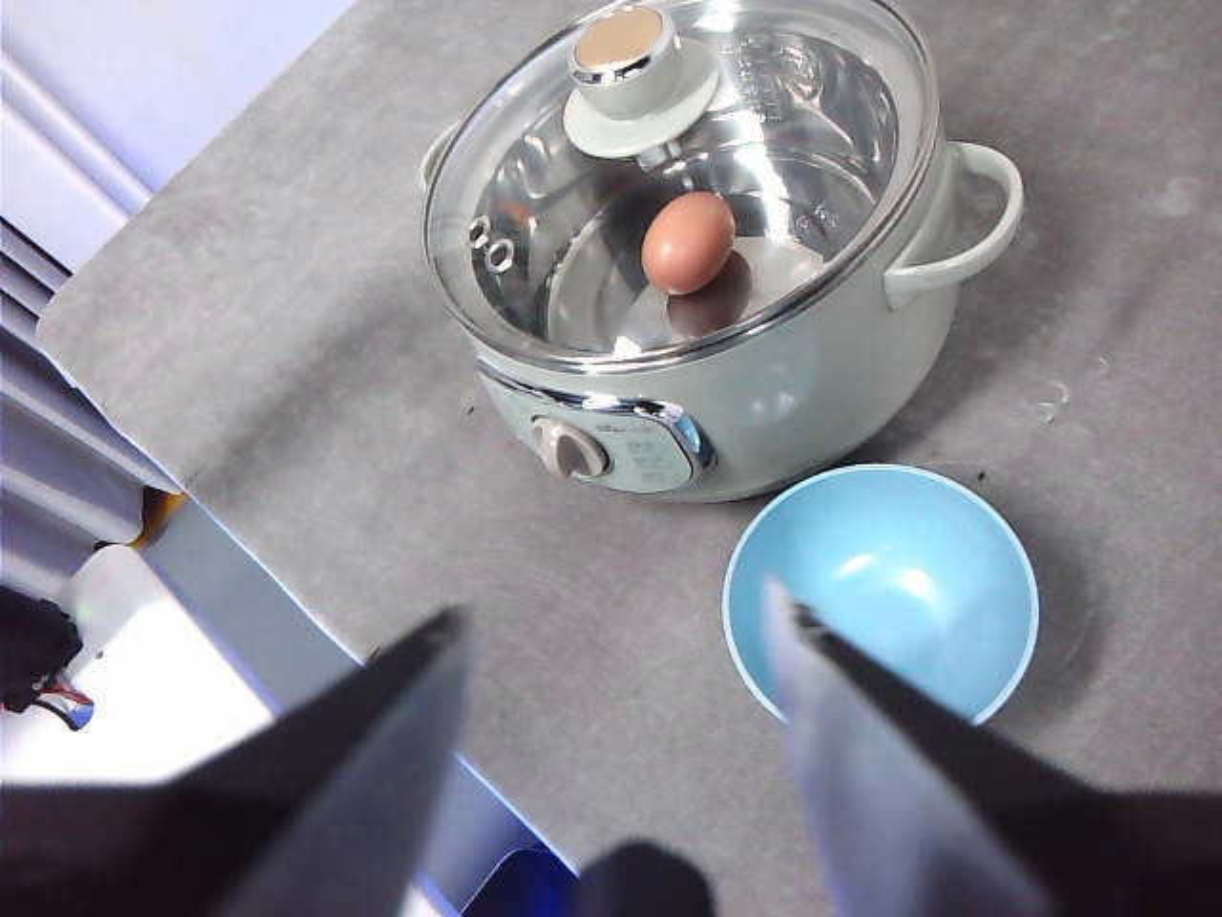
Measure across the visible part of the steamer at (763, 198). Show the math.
Real size ≈ 22.5 cm
Endpoints: (491, 395), (935, 74)
Size in the image = sqrt((935 - 491)^2 + (395 - 74)^2) = 548 px
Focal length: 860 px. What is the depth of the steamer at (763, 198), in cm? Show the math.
Distance from the camera = focal length * real size / size in the image = 860 * 22.5 / 548 = 35.3 cm
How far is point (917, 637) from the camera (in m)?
0.37
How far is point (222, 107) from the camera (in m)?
1.38
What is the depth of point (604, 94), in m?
0.34
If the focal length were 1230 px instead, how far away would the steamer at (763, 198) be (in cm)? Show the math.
Distance from the camera = focal length * real size / size in the image = 1230 * 22.5 / 548 = 50.5 cm
